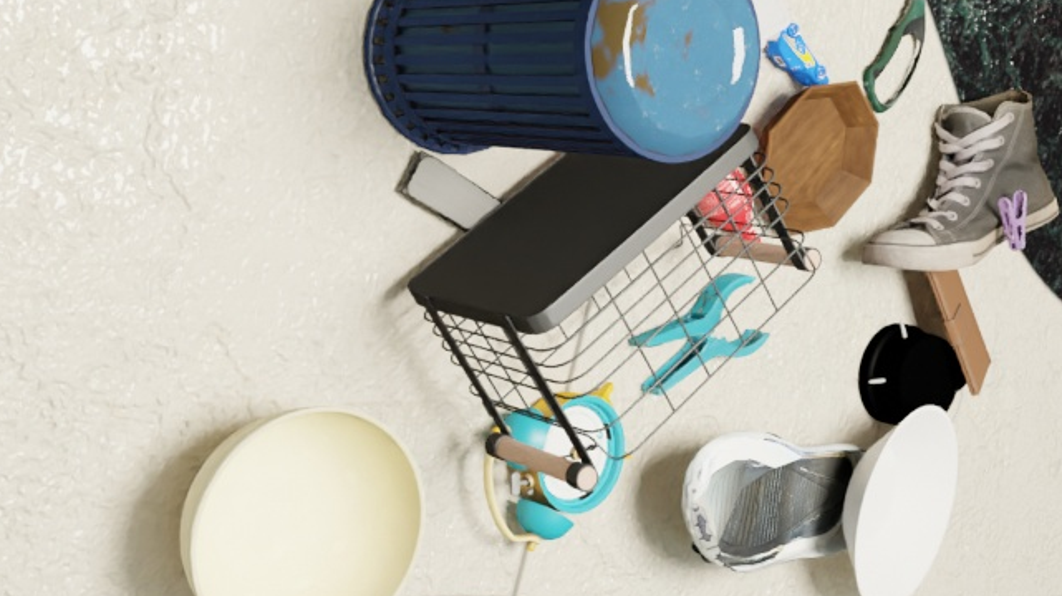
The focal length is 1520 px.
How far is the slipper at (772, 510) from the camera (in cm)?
120.2
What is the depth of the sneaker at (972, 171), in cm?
130.4
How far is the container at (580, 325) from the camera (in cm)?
100.8
